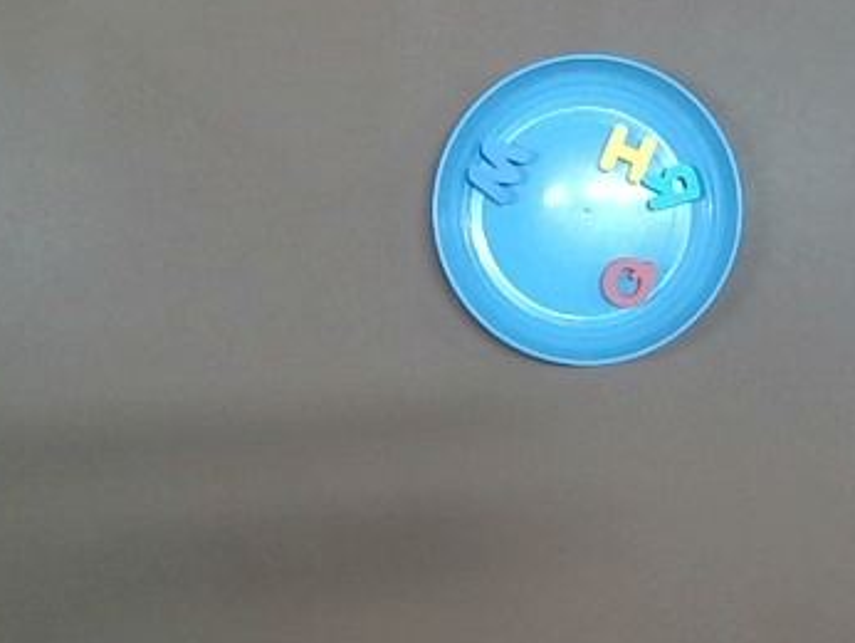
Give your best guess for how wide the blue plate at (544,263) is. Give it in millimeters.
Approximately 199 mm.

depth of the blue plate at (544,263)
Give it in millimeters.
Approximately 635 mm.

